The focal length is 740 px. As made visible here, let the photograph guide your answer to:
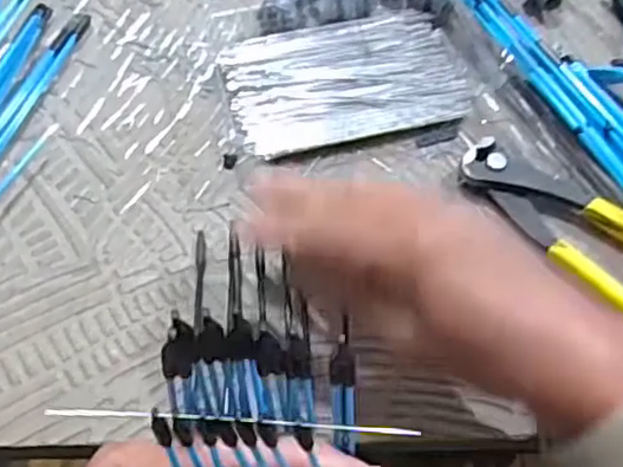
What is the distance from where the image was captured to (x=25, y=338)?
1.112 ft

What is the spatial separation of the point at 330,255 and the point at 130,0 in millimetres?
258

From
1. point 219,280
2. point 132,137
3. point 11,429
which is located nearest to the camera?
point 11,429

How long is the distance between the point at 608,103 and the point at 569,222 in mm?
70

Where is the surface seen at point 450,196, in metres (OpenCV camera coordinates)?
(0.070, -0.019, 0.374)

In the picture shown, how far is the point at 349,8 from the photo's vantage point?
42.0cm

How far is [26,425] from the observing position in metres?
0.318

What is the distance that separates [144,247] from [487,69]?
0.215 meters

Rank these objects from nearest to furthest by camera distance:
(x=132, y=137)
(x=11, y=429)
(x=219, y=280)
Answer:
(x=11, y=429) → (x=219, y=280) → (x=132, y=137)

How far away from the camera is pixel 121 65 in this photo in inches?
16.72

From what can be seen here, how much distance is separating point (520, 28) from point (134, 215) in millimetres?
236

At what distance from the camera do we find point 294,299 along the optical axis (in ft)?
1.141

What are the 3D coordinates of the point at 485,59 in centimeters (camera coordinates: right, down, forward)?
(9.9, -9.9, 42.2)

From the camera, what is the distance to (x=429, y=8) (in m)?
0.430

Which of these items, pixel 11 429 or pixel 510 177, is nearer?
pixel 11 429

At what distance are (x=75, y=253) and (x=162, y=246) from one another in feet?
0.141

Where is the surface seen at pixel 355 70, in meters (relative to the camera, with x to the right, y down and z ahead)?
(0.024, -0.092, 0.412)

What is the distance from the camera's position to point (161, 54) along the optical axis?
428 millimetres

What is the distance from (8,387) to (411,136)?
9.32 inches

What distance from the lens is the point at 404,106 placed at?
0.403 metres

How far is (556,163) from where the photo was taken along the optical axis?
0.391 metres

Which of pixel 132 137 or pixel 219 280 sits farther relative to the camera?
pixel 132 137
